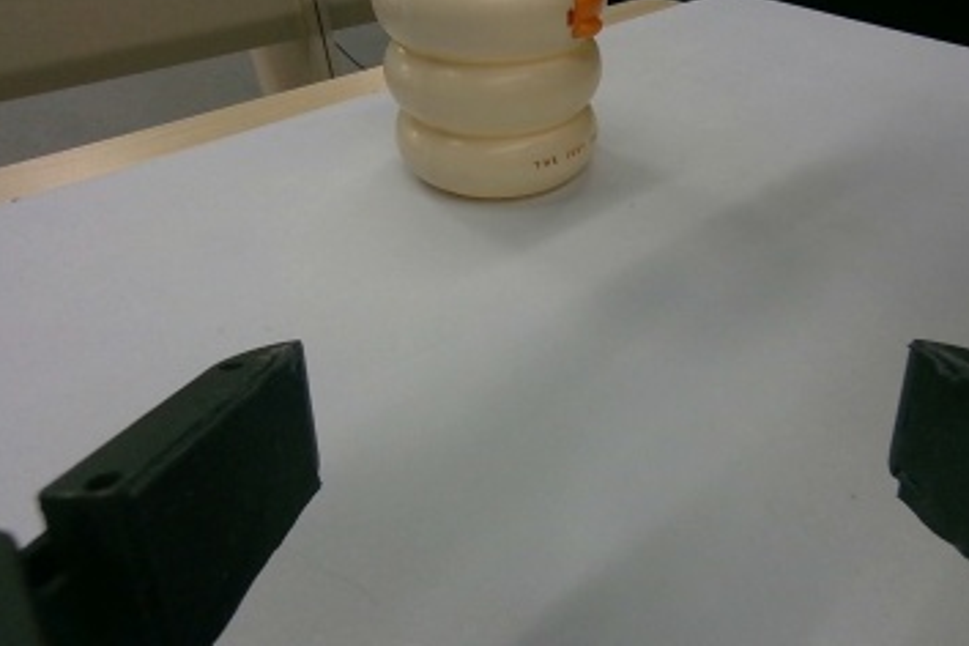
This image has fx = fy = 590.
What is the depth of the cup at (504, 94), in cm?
26.6
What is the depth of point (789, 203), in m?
0.300
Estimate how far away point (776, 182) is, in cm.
31.7
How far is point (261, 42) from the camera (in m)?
1.452
